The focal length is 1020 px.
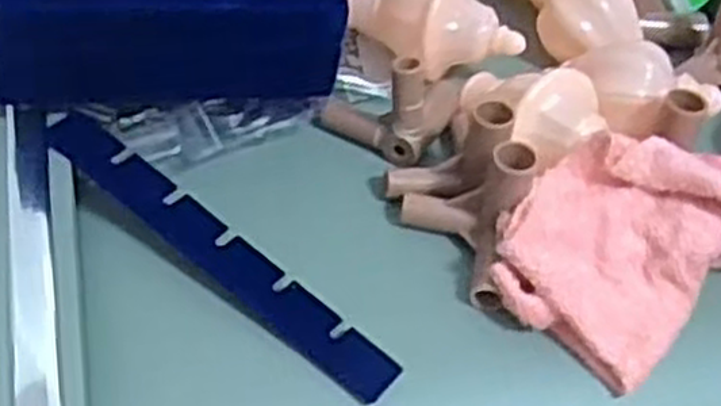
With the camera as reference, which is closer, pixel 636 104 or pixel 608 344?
pixel 608 344

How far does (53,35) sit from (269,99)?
0.102 meters

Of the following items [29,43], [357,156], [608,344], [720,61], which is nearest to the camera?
[608,344]

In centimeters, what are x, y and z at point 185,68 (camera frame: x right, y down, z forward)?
(-8.2, -6.3, 47.8)

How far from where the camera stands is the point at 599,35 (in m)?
0.526

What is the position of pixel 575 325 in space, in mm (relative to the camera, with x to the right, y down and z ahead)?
(86, 49, 408)

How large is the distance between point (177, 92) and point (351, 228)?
10.6 centimetres

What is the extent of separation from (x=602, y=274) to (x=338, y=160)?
14.1cm

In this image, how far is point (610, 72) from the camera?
1.618 ft

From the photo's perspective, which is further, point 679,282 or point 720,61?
point 720,61

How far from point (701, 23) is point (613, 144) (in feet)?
0.578

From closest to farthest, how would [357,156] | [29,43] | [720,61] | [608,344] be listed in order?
1. [608,344]
2. [29,43]
3. [357,156]
4. [720,61]

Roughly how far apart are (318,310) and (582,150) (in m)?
0.136

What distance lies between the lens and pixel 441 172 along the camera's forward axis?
1.514ft

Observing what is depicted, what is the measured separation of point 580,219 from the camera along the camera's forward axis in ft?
1.422

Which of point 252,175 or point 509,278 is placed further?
point 252,175

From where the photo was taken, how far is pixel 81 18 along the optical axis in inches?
18.04

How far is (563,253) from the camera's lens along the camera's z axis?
0.425 metres

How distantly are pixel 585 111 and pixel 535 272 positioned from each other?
9.1 centimetres

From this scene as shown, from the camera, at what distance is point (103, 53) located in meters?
0.467

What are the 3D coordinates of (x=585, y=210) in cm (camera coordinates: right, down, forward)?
(9.6, 0.3, 43.4)

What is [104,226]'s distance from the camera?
444 millimetres

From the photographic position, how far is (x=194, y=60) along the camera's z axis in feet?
1.564
